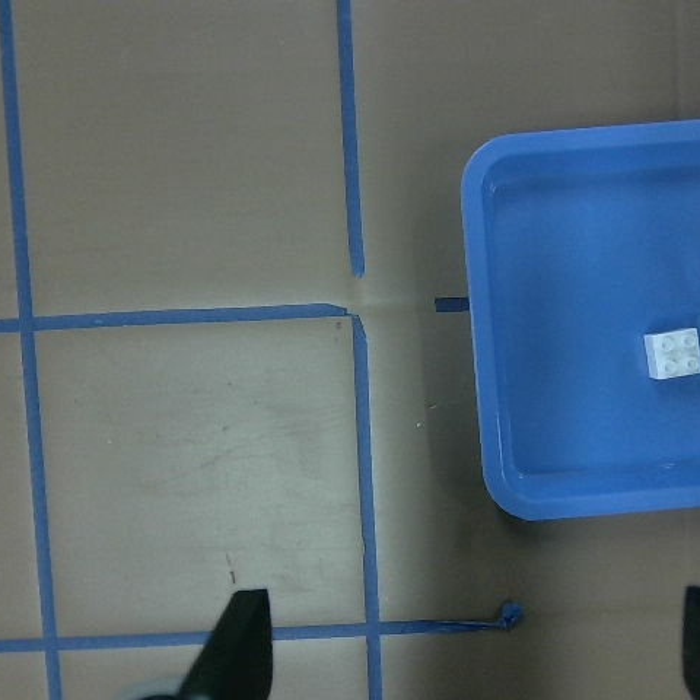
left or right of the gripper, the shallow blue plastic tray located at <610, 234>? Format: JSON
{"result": "right"}
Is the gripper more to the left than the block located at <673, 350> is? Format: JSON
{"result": true}
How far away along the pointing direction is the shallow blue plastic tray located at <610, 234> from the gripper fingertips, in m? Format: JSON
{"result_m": 0.348}
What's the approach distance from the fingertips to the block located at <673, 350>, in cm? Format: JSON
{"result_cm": 32.4}
